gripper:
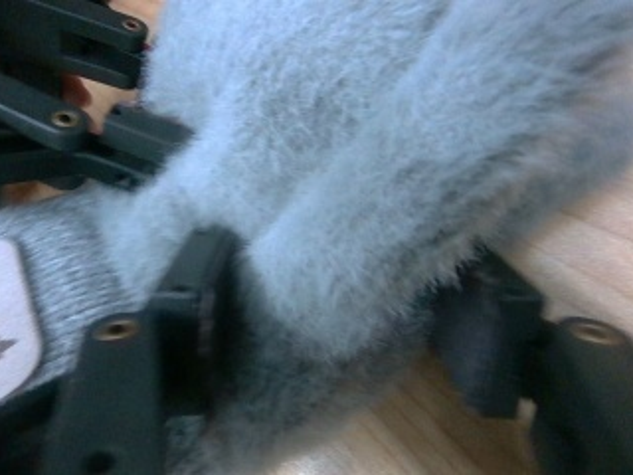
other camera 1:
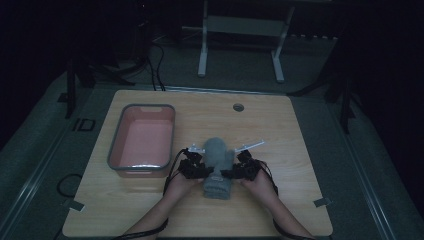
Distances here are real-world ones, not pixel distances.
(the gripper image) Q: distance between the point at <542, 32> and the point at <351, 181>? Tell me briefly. Straight line: 3.5 cm.
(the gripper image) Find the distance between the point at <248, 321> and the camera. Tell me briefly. Around 8.3 cm.
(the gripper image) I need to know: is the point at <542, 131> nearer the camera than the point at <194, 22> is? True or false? True
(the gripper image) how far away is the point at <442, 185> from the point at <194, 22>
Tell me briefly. About 6.6 cm, straight-line.
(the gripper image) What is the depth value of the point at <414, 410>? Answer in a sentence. I'd estimate 10.3 cm.
